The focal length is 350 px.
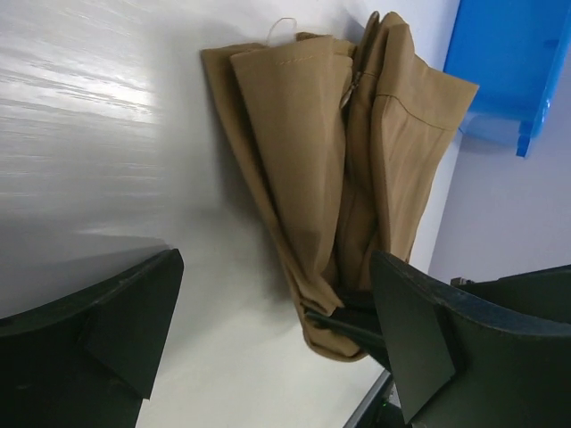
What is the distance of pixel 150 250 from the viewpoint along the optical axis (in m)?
0.138

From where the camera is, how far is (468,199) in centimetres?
77.6

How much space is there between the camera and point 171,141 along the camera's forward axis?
0.437ft

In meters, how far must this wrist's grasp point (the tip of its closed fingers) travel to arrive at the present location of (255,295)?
0.069

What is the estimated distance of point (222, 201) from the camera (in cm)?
16.6

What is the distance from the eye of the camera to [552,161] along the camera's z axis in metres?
0.696

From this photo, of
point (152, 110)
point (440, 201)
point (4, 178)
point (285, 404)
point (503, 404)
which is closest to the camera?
point (503, 404)

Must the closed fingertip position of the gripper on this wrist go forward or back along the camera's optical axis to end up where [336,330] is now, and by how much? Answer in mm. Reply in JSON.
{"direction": "forward", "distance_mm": 36}

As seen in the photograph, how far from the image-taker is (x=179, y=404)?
17.6 cm

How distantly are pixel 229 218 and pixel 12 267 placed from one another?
91 mm

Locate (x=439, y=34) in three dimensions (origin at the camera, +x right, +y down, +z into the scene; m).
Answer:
(0.177, -0.216, 0.403)

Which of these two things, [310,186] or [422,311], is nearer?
[422,311]

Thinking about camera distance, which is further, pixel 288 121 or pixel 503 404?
pixel 288 121

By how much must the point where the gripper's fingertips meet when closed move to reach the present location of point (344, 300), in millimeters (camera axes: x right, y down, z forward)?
(35, 26, 28)

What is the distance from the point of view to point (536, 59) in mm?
386

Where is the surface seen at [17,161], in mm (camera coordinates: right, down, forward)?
(-73, -15, 93)

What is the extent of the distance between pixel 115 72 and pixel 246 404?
0.215 meters

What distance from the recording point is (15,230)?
3.82 inches

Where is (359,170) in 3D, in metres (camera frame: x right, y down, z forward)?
(0.042, -0.029, 0.206)

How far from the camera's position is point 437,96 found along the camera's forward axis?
265mm

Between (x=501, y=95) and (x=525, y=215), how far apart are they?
423mm

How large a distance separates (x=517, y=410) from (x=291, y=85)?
0.392ft

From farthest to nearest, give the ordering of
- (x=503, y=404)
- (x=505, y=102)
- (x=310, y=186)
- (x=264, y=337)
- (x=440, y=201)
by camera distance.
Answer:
(x=440, y=201)
(x=505, y=102)
(x=264, y=337)
(x=310, y=186)
(x=503, y=404)

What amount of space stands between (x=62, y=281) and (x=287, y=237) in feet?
0.298

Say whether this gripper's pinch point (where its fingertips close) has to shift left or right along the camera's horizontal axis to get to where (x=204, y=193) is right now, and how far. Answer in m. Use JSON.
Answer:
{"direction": "left", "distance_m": 0.031}

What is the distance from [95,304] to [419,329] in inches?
3.39
